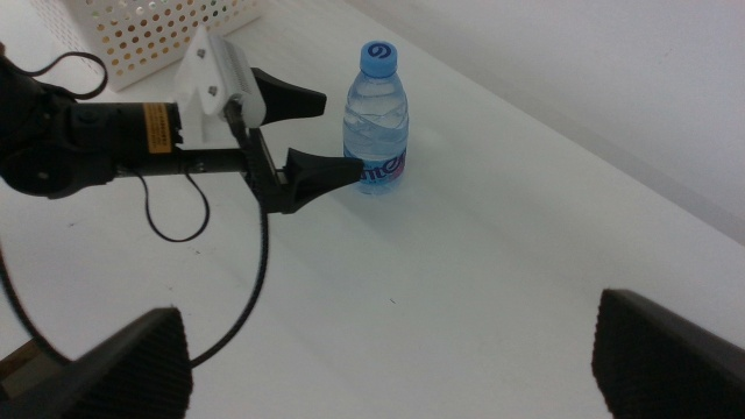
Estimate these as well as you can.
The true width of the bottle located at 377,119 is 6.1 cm.
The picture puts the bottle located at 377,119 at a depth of 48.5 cm.
